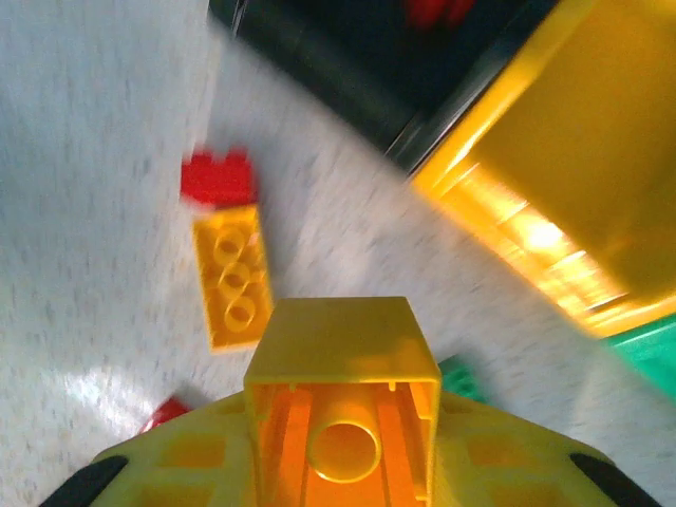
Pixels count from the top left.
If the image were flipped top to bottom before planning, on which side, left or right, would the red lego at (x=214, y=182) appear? Left
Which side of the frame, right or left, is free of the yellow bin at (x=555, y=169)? Left
